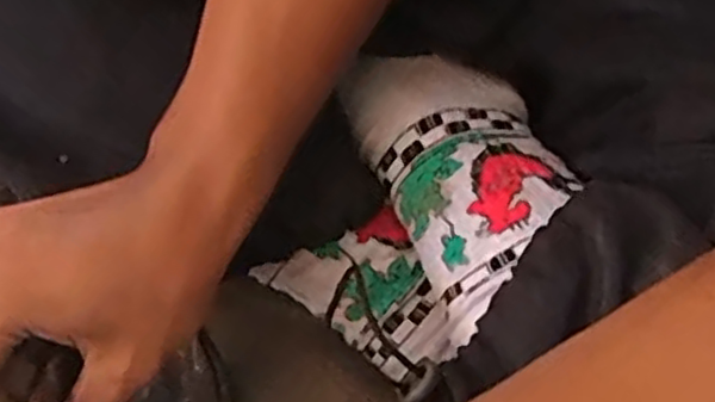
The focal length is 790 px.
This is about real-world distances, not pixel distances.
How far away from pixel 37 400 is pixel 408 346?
0.565 feet

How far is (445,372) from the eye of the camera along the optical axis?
31.8 centimetres

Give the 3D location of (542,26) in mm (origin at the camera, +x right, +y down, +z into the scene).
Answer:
(80, -75, 369)

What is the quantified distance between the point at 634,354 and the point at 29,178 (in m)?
0.298

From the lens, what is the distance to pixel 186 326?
31.2 centimetres

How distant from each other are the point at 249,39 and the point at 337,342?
0.645 feet

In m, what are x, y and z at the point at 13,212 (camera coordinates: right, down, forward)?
(-0.137, 0.005, 0.308)

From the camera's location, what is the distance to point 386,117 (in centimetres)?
37.9

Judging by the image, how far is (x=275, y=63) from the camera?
31.4 centimetres

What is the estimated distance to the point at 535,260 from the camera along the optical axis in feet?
1.027

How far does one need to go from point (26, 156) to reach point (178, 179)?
0.120 metres

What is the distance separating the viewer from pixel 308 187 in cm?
38.7

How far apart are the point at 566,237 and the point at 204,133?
146 millimetres

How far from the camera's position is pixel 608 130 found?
15.18 inches

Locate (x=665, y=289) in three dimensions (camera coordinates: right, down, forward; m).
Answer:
(0.089, 0.026, 0.237)

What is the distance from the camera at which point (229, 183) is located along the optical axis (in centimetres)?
31.0

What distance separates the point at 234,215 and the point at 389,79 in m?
0.112

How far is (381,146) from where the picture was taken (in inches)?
15.00
